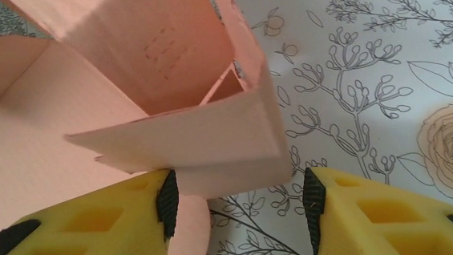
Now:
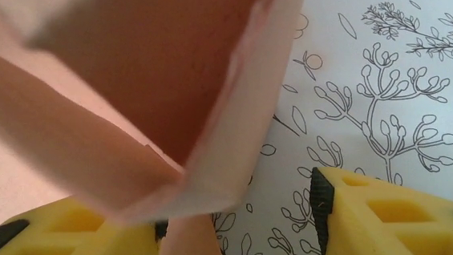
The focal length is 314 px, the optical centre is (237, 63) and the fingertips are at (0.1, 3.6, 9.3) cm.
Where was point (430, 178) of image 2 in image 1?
[391, 123]
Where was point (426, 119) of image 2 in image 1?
[384, 79]
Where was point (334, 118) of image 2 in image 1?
[310, 90]
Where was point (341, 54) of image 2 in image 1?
[311, 41]
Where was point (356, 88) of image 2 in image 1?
[326, 64]
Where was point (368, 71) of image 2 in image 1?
[334, 50]
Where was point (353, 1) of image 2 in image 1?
out of view
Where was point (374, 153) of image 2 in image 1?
[345, 111]
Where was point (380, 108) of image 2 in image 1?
[346, 76]
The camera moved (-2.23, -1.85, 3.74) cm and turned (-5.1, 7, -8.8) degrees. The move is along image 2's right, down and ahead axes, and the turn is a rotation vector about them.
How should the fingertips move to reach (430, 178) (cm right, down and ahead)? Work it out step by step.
In image 1: (391, 123)
Lens distortion: small
Without the rotation = (391, 123) rotated by (5.1, -7, 8.8) degrees = (336, 111)
Shift in x = 336 − 430 = -94 px
Pixels from centre = 336 − 237 = 99 px
Depth = (focal length × move right − pixels from centre × move ahead) ÷ shift = (314 × (-2.23) − 99 × 3.74) ÷ (-94) = (-700.22 − 370.26) ÷ (-94) = -1070.48 ÷ (-94) = 11.4 cm
Right of the camera = (x − centre x) × depth ÷ focal length = (430 − 237) × 11.4 ÷ 314 = 7.0 cm
Down from the camera = (y − centre y) × depth ÷ focal length = (178 − 63) × 11.4 ÷ 314 = 4.2 cm
Offset = (right, down, depth) − fingertips = (7.0, 4.2, 11.4) − (0.1, 3.6, 9.3) = (6.9, 0.6, 2.1) cm
Between the fingers? no
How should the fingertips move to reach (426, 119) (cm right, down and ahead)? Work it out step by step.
In image 1: (384, 79)
Lens distortion: small
Without the rotation = (384, 79) rotated by (5.1, -7, 8.8) degrees = (337, 69)
Shift in x = 337 − 426 = -89 px
Pixels from centre = 337 − 237 = 100 px
Depth = (focal length × move right − pixels from centre × move ahead) ÷ shift = (314 × (-2.23) − 100 × 3.74) ÷ (-89) = (-700.22 − 374) ÷ (-89) = -1074.22 ÷ (-89) = 12.1 cm
Right of the camera = (x − centre x) × depth ÷ focal length = (426 − 237) × 12.1 ÷ 314 = 7.3 cm
Down from the camera = (y − centre y) × depth ÷ focal length = (119 − 63) × 12.1 ÷ 314 = 2.2 cm
Offset = (right, down, depth) − fingertips = (7.3, 2.2, 12.1) − (0.1, 3.6, 9.3) = (7.2, -1.4, 2.8) cm
Between the fingers? no
